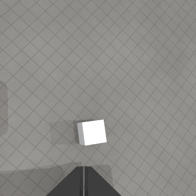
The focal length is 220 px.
Operator: How much farther from the camera is pixel (x=128, y=157) than the cube near (x=92, y=132) in centimetres?
Robot: 2.7cm.
Operator: how far away is the cube near (x=92, y=132) from pixel (x=128, y=157)
[centimetres]
Robot: 5.1cm.
Operator: How much distance separates the camera from pixel (x=106, y=50) in centimetres?
Robot: 21.6cm.
Operator: What's the depth to pixel (x=139, y=116) in centimetres?
Robot: 21.6cm.
Operator: For the log: distance between pixel (x=79, y=48) and pixel (x=185, y=141) in centimetres?
Robot: 14.5cm.
Operator: What's the camera's distance to pixel (x=79, y=48) in centimetres?
Robot: 20.7cm.
Operator: Guess how far pixel (x=185, y=141) is from the lens. [centimetres]
Robot: 22.9cm.
